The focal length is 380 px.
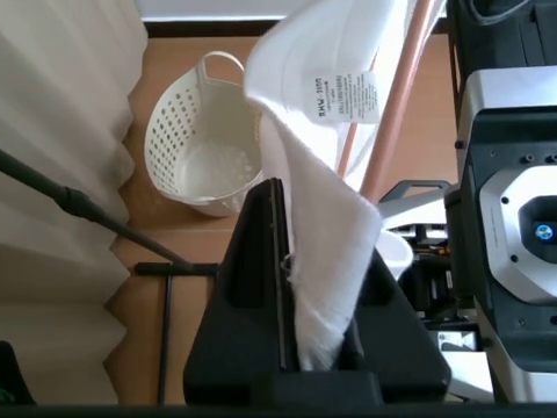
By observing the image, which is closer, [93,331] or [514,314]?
[514,314]

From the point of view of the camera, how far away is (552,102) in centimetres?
40.7

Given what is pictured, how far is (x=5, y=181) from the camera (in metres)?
0.69

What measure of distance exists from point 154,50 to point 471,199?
1.38 meters

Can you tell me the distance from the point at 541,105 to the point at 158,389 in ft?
3.98

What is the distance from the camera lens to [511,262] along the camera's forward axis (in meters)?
0.39

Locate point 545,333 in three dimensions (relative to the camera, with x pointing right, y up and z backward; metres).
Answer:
(0.267, -0.125, -0.381)

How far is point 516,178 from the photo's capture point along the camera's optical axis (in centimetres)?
41.1

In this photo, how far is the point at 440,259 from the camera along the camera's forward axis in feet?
3.33

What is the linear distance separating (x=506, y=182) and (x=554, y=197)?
1.85 inches

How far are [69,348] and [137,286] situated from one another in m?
0.39

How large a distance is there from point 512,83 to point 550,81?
0.04m

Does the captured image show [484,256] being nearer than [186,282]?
Yes

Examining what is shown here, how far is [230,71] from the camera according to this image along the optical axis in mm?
1179

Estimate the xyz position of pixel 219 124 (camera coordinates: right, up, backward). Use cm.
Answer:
(-20.1, 28.8, -127.1)

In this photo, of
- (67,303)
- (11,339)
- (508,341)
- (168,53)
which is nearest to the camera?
(508,341)

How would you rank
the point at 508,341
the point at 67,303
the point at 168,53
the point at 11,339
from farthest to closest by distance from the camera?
the point at 168,53 > the point at 67,303 > the point at 11,339 > the point at 508,341

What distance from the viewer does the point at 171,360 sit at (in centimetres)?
118.5

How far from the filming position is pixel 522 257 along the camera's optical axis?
39.0 centimetres

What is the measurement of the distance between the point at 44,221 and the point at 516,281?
2.905 feet

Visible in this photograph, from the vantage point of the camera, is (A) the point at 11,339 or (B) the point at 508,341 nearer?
(B) the point at 508,341

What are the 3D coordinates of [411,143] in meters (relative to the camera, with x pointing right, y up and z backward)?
(0.468, 0.233, -1.345)

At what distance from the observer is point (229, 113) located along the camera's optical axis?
1.22 metres
